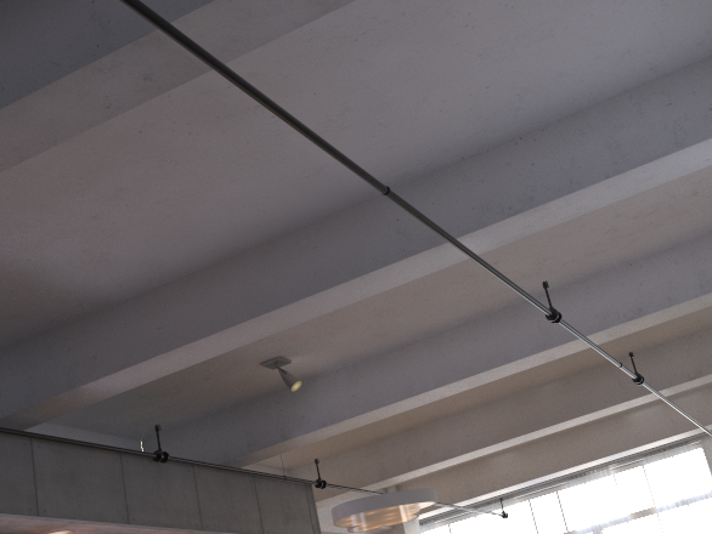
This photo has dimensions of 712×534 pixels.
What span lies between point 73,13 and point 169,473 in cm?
569

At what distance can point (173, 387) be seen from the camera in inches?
382

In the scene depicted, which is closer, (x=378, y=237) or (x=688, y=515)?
(x=378, y=237)

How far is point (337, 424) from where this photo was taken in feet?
33.0

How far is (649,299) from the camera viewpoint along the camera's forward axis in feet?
29.4

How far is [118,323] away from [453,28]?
351cm

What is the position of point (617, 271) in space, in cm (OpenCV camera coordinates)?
(226, 4, 916)

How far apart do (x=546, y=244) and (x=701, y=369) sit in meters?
4.00

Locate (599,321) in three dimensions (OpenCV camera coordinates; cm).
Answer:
(209, 46, 911)

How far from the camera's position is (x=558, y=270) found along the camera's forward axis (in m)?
8.95

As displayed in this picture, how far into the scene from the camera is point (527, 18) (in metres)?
5.53

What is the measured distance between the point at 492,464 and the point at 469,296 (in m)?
6.70

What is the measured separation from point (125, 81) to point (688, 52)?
10.9 ft

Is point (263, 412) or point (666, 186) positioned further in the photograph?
point (263, 412)

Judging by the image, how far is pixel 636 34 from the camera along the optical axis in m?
5.86

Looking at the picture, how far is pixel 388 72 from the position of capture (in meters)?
5.74

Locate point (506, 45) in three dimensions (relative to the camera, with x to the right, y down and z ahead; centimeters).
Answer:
(80, -118, 572)

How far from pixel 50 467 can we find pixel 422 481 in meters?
8.35

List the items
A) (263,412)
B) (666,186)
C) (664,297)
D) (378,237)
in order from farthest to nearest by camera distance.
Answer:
(263,412), (664,297), (666,186), (378,237)

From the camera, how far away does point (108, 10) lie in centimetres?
440

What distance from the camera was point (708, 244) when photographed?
348 inches

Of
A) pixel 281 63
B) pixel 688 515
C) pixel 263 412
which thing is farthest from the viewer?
pixel 688 515

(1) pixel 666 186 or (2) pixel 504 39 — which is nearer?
(2) pixel 504 39
